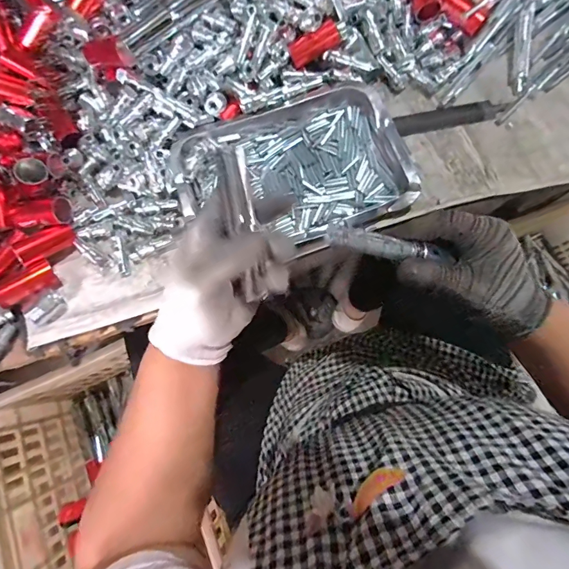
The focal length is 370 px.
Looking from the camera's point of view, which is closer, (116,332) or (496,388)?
(116,332)

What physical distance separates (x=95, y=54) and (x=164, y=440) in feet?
1.406

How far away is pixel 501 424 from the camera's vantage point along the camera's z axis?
0.907ft

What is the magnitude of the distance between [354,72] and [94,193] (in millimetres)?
349

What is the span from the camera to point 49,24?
0.398 meters

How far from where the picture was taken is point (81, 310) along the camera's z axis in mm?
427

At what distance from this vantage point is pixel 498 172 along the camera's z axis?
0.426 metres

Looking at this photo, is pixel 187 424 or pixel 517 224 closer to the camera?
pixel 187 424

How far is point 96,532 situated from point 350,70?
52.4 cm

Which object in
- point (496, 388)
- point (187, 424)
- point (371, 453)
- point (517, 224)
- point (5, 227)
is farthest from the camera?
point (517, 224)

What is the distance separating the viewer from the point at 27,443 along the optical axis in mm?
811

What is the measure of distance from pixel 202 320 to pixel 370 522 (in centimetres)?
16.2

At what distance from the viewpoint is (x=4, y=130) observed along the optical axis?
437 mm

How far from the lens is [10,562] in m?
0.668

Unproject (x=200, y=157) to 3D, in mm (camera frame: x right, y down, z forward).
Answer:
(-98, -149, 422)

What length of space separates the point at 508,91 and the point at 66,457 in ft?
3.617

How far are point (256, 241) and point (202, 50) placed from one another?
26.0 centimetres

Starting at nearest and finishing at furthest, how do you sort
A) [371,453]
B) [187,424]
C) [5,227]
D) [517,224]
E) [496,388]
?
[371,453] < [187,424] < [5,227] < [496,388] < [517,224]

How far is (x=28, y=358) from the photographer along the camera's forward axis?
0.422 m

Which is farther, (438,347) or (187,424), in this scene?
(438,347)

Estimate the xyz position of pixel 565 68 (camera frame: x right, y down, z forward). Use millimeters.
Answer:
(346, -267, 444)

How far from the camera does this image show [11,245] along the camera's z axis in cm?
42.5

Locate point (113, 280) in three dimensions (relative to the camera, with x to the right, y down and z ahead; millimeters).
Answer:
(-196, -5, 423)
